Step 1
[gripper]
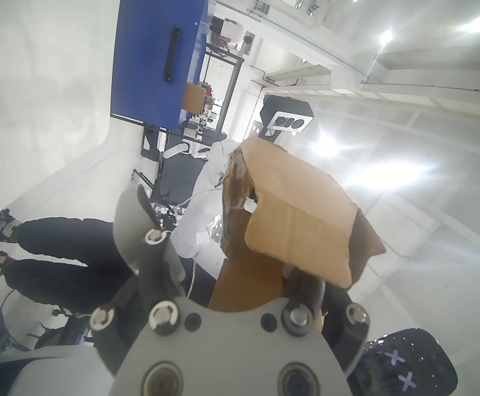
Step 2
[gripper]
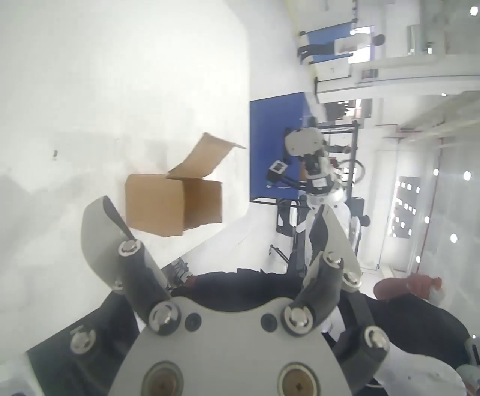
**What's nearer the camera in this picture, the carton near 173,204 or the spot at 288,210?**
The carton near 173,204.

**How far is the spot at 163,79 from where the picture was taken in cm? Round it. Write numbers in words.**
Thirty centimetres.

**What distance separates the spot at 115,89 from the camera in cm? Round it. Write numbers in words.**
Twenty-four centimetres.

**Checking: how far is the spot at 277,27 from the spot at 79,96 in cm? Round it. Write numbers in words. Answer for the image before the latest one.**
Six hundred eleven centimetres.

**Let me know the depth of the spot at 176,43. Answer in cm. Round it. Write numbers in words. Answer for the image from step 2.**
Thirty-two centimetres.

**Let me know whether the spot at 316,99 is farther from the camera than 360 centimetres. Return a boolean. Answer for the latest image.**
True

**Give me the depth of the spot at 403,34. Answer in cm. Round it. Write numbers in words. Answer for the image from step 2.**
Three hundred ninety centimetres.

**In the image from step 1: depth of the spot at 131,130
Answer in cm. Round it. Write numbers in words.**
Two hundred forty-four centimetres.

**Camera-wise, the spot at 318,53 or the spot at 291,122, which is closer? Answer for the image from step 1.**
The spot at 291,122.

